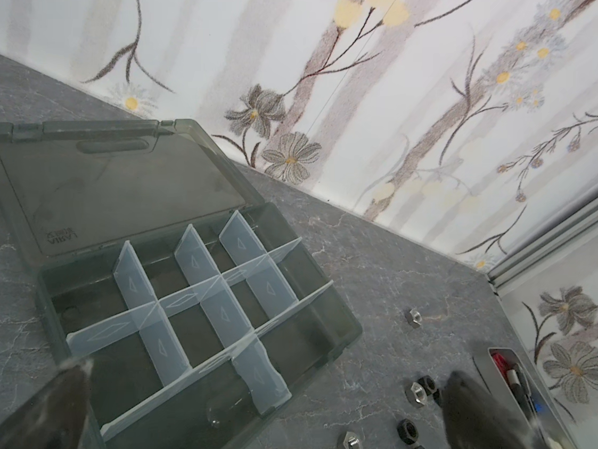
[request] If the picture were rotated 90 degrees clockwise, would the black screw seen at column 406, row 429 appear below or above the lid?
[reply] Below
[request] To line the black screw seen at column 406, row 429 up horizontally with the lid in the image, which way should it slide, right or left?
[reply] Left
